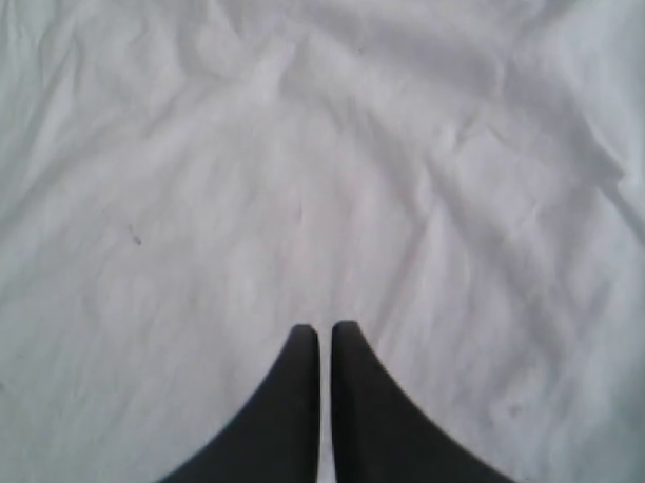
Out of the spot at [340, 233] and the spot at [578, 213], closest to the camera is the spot at [578, 213].
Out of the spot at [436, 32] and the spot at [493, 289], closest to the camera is the spot at [493, 289].
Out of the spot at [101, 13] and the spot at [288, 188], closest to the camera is the spot at [288, 188].
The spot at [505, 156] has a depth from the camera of 228 mm.
